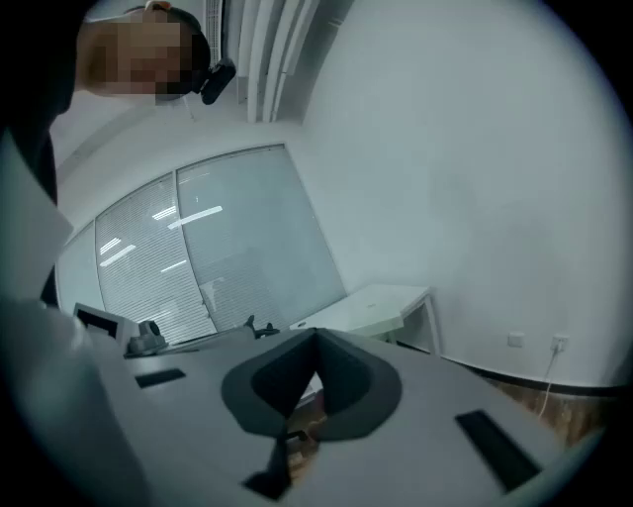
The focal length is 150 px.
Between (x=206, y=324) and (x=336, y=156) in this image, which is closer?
(x=206, y=324)

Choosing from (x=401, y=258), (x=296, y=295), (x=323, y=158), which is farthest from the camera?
(x=323, y=158)

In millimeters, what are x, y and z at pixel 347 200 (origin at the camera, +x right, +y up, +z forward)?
(257, 475, 1285)

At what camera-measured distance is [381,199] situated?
0.971m

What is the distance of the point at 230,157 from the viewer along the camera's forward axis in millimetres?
1124

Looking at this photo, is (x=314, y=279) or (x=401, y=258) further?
(x=314, y=279)

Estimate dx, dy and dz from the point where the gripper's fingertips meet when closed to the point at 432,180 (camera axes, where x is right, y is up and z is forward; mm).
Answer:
(595, 430, 512)

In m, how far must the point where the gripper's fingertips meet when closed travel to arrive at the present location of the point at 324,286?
1.160

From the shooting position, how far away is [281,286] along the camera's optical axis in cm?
112.7

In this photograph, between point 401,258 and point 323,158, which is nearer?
point 401,258

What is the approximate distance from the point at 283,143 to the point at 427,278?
174.1 centimetres

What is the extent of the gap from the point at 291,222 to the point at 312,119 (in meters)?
1.117

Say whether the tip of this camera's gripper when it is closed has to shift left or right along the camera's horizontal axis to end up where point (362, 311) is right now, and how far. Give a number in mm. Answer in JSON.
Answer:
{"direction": "right", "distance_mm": 267}

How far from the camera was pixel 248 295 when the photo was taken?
1.037 meters

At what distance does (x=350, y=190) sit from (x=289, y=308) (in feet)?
3.586

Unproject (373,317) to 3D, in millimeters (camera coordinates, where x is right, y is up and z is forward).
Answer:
(282, -332, 716)

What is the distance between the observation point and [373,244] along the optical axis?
120.1 centimetres

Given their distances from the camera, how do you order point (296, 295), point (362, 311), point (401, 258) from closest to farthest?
point (362, 311) < point (401, 258) < point (296, 295)

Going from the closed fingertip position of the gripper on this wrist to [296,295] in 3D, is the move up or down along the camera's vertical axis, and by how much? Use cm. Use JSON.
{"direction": "down", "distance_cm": 28.2}

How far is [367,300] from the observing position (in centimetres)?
97.6

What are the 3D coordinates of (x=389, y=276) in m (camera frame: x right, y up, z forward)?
(0.579, -0.193, 1.160)

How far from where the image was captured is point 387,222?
3.277 ft

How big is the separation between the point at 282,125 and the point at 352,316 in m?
1.957

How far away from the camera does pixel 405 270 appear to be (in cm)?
99.9

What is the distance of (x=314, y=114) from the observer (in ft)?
3.836

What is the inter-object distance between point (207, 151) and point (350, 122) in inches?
50.83

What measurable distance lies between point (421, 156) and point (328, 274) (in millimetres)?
1056
